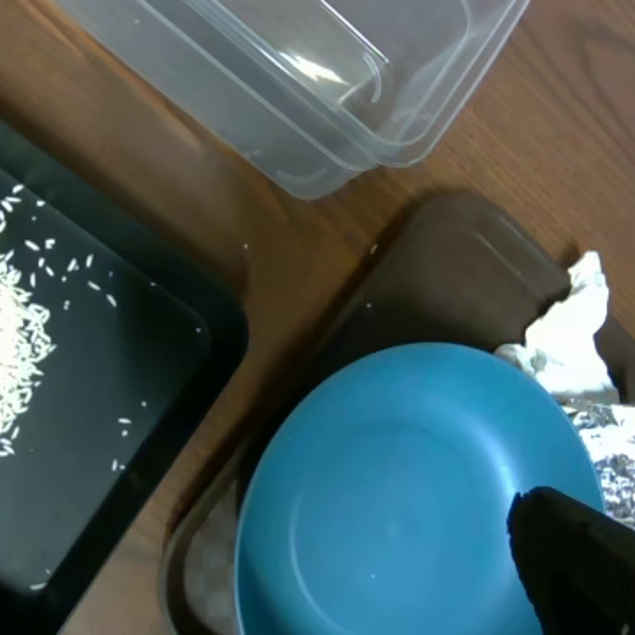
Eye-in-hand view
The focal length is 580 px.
Please report the distance between the lens and the blue bowl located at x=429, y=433. I'd say 12.7 in.
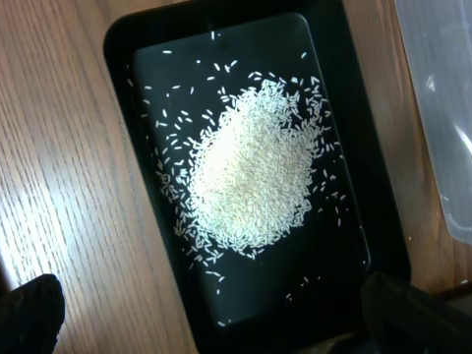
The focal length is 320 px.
Please report the distance between the lens and the black tray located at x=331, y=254. I'd say 11.5 in.
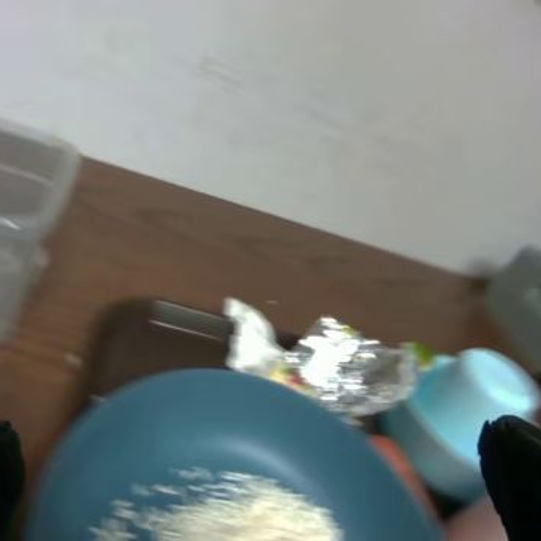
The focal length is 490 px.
Please report the distance between the lens and the wide blue bowl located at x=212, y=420. I'd say 11.7 in.
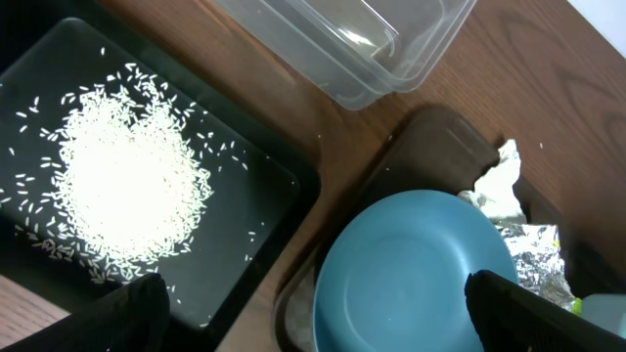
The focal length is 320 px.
Please report the distance between the lens and the black tray located at x=53, y=62. I'd say 10.1 in.
